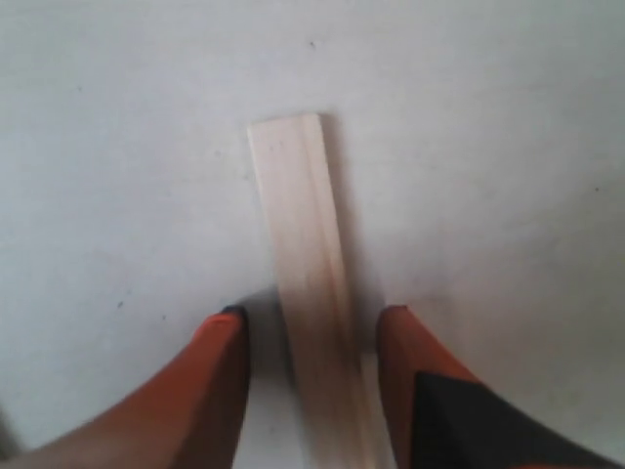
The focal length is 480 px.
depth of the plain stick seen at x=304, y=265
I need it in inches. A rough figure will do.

~5 in.

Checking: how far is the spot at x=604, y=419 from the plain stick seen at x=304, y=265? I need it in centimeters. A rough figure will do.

~11 cm.

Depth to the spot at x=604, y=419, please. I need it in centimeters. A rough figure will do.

~15 cm.

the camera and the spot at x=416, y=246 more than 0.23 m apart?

No.

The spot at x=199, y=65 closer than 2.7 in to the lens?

No.

